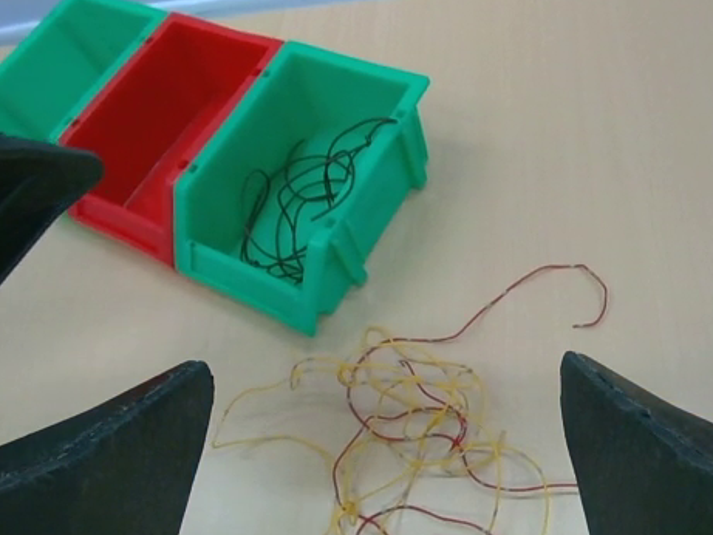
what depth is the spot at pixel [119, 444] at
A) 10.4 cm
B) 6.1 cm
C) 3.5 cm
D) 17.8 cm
A
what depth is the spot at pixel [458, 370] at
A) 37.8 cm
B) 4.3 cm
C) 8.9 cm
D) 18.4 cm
A
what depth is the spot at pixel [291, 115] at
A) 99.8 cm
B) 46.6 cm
B
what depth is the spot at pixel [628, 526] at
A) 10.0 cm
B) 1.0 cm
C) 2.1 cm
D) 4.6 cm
A
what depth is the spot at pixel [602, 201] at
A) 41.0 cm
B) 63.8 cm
A
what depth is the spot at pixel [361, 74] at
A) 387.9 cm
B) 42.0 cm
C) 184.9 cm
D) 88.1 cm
B
